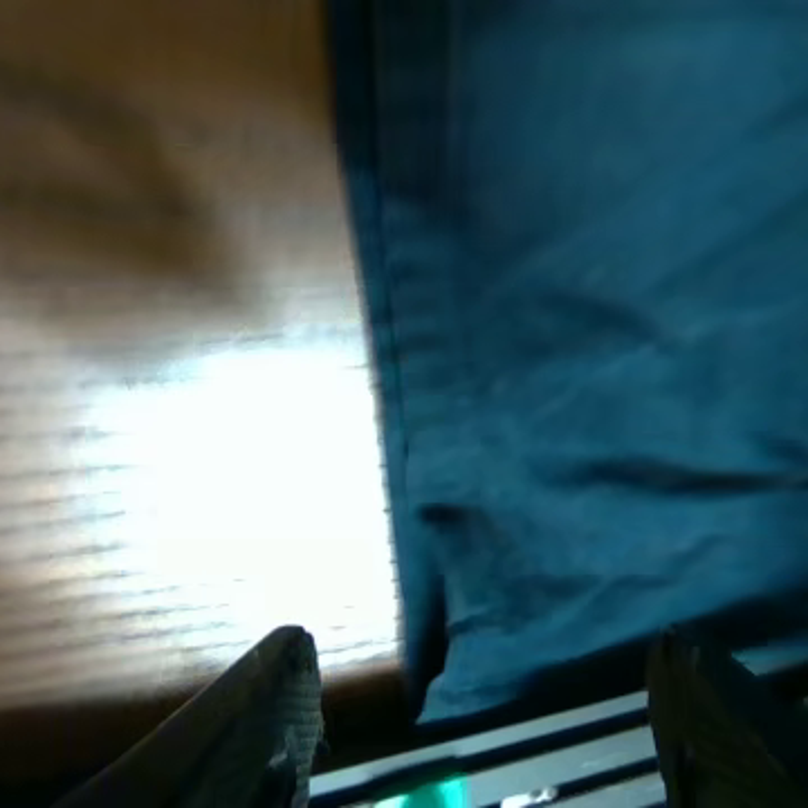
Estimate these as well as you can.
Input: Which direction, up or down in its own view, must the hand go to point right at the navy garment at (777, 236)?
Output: up
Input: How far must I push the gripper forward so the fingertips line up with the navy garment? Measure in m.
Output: 0.092m
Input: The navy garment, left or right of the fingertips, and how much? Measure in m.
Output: right 0.066m
